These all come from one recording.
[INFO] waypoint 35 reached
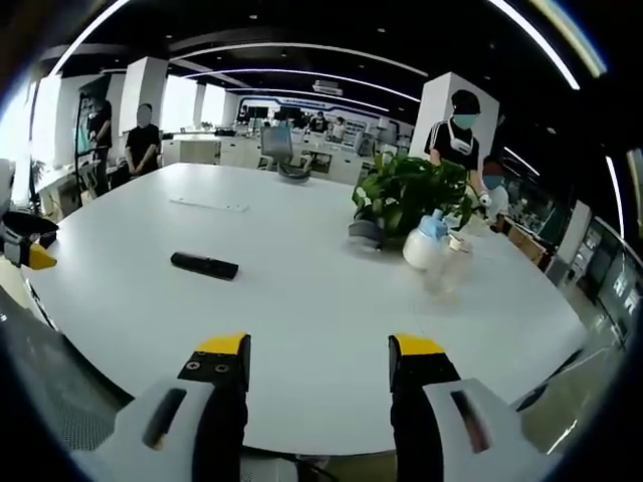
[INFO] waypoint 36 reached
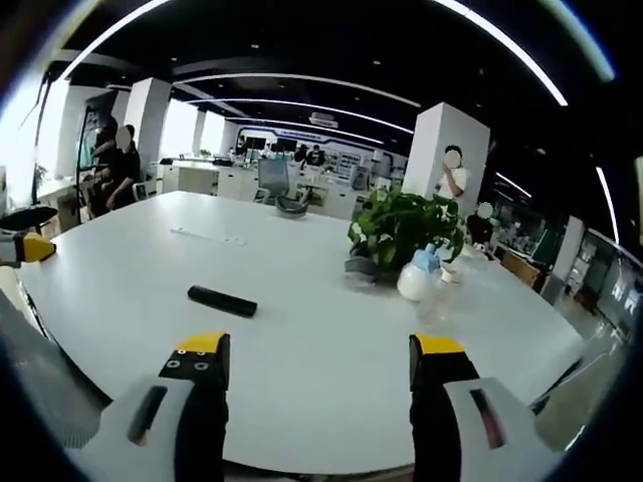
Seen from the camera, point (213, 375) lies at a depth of seven centimetres.
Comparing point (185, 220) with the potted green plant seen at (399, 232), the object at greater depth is point (185, 220).
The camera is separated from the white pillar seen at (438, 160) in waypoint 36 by two hundred forty-four centimetres.
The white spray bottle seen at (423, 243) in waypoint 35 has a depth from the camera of forty-seven centimetres.
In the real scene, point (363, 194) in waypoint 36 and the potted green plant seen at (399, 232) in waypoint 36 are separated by two hundred sixty-three centimetres, point to point.
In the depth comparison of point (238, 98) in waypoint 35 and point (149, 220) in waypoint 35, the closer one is point (149, 220) in waypoint 35.
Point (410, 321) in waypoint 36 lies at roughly forty-four centimetres from the camera.
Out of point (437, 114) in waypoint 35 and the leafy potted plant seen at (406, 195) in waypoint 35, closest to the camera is the leafy potted plant seen at (406, 195) in waypoint 35.
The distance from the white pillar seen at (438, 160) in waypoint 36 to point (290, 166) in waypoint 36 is two hundred twenty-six centimetres.
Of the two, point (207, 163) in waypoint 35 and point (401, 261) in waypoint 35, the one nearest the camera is point (401, 261) in waypoint 35.
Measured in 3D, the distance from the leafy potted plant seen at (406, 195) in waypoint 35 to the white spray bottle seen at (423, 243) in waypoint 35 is thirteen centimetres.
